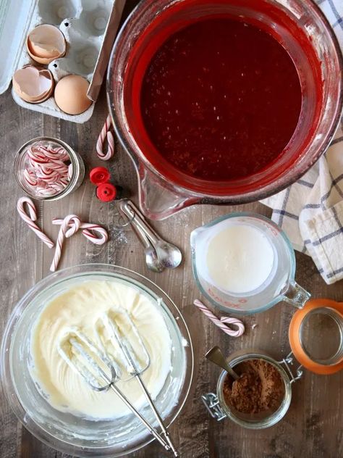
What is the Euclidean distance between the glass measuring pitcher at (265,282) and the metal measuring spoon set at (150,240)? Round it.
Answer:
14 centimetres
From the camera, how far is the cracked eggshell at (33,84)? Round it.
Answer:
93 centimetres
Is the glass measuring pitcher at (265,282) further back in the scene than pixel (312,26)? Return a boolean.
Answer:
true
